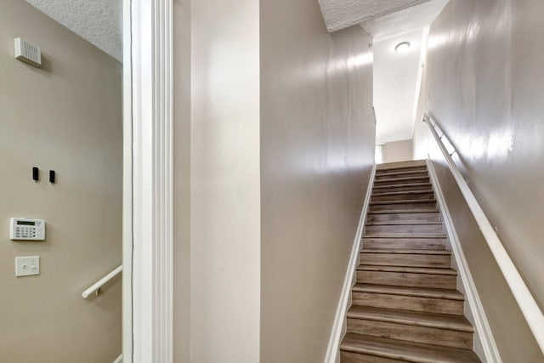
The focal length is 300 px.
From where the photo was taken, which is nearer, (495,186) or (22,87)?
(22,87)

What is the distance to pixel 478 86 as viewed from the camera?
2.04 meters

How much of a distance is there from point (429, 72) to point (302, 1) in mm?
3888

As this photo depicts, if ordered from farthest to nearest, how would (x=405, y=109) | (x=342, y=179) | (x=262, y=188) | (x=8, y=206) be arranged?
(x=405, y=109)
(x=342, y=179)
(x=8, y=206)
(x=262, y=188)

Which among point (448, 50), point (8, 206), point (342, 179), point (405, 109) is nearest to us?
point (8, 206)

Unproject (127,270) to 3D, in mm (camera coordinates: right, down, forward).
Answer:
(-492, 304, 1014)

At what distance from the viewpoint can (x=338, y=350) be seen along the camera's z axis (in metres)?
2.02

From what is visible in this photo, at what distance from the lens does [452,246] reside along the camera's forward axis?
2.61 metres

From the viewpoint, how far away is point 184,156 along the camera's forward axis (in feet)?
3.67

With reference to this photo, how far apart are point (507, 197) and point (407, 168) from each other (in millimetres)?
3359

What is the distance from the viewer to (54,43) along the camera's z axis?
1511 mm

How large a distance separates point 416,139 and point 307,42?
20.3 ft

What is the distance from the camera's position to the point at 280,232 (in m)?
1.18

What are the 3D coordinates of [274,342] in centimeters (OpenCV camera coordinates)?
(1, 61, 112)

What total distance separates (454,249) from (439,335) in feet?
2.59

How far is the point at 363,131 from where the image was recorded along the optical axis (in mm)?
3680

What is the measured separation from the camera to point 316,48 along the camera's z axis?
1.74 meters

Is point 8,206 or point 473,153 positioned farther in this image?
point 473,153

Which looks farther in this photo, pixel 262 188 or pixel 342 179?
pixel 342 179

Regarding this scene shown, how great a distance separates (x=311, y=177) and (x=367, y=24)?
289 centimetres

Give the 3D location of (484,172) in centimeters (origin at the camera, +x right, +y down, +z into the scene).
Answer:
(134, -5, 187)

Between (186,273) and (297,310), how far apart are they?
57 cm

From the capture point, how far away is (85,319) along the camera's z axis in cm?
145
